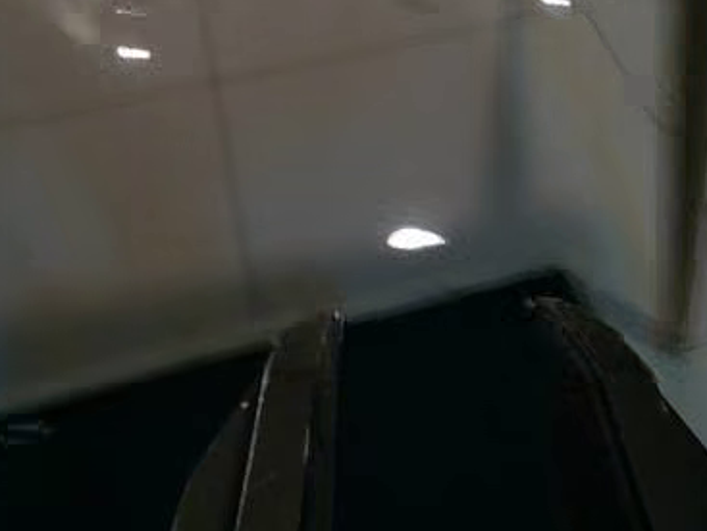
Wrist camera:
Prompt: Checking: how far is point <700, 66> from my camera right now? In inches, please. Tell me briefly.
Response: 23.2 inches or so.

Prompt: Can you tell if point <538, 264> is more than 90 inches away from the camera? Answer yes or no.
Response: no

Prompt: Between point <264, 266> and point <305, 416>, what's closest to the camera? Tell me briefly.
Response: Going with point <305, 416>.

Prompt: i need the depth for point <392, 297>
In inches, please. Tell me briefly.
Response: The depth is 35.7 inches.

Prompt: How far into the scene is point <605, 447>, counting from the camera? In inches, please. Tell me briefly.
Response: Looks like 3.2 inches.

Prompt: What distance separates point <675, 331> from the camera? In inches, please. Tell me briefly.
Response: Somewhere near 33.6 inches.

